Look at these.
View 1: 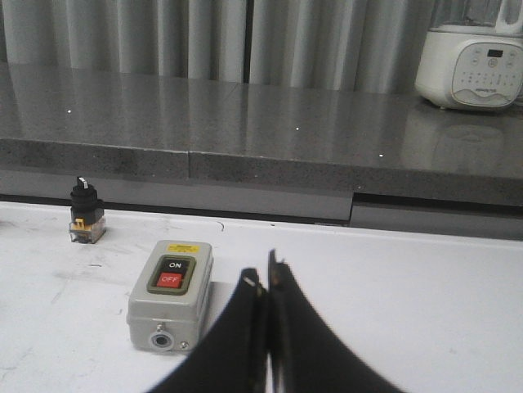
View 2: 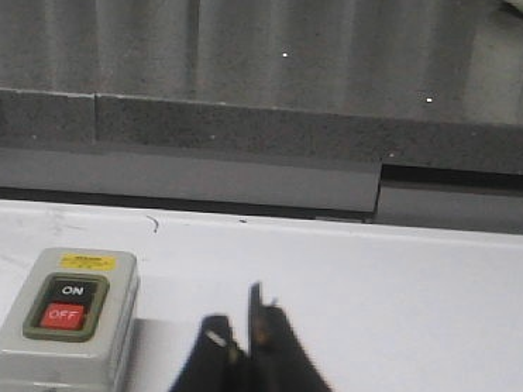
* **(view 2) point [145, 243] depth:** 50.7 centimetres
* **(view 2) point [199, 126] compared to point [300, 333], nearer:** point [300, 333]
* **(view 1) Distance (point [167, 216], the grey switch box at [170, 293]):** 24.0 centimetres
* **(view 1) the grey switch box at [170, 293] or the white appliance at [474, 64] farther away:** the white appliance
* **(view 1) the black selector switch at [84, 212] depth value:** 46.4 centimetres
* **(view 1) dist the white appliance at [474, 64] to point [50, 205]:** 82.1 centimetres
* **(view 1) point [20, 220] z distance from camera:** 51.8 centimetres
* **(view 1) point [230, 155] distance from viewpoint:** 52.1 centimetres
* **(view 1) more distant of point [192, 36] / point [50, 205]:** point [192, 36]
